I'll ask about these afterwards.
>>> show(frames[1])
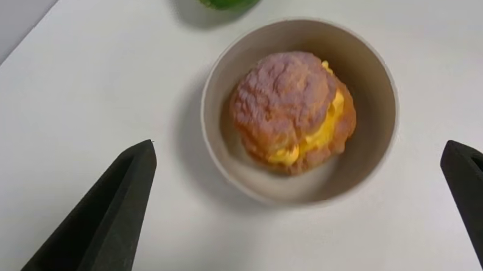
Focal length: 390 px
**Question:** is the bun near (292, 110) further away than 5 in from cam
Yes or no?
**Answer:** yes

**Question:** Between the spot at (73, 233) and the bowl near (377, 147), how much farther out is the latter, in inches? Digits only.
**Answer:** 6.9

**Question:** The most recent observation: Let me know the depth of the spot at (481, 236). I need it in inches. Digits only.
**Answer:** 3.7

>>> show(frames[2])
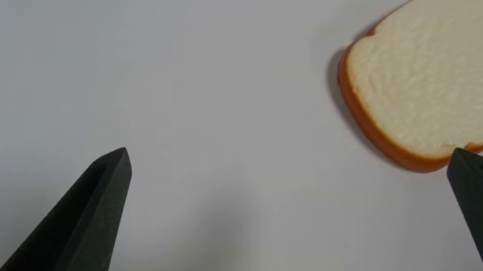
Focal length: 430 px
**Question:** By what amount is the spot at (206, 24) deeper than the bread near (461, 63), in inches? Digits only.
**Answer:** 2.1

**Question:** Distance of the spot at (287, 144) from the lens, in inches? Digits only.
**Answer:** 10.9

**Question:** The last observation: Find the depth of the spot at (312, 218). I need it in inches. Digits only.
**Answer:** 10.3

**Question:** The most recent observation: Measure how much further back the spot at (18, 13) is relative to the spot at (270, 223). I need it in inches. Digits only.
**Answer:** 2.9

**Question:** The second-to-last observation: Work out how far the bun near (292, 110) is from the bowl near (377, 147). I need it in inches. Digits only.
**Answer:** 2.5

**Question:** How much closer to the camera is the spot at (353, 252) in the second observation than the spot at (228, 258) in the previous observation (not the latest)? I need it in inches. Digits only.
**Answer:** 1.6

